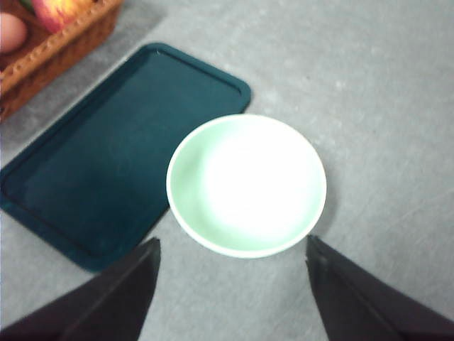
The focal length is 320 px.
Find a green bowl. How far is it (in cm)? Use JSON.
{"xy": [246, 184], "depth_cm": 33.6}
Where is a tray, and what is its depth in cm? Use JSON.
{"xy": [86, 186], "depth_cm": 32.3}
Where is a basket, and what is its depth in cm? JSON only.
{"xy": [29, 69], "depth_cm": 32.3}
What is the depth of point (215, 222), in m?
0.314
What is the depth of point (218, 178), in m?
0.339
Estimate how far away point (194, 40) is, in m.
0.436
